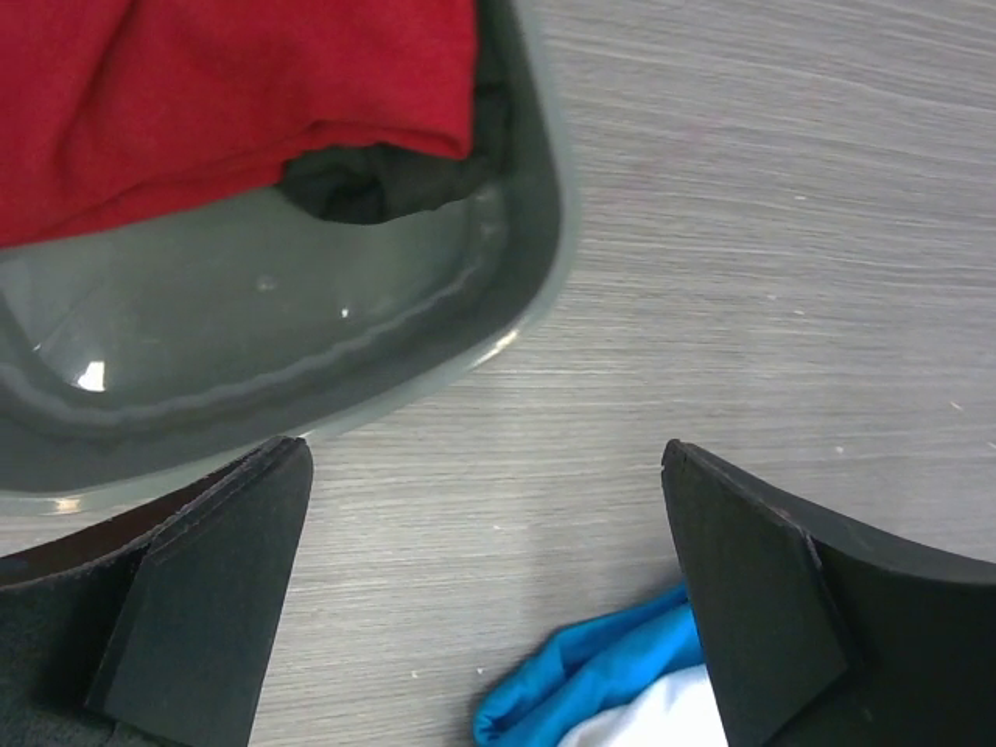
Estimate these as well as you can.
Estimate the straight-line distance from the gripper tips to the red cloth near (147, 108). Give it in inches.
approx. 7.0 in
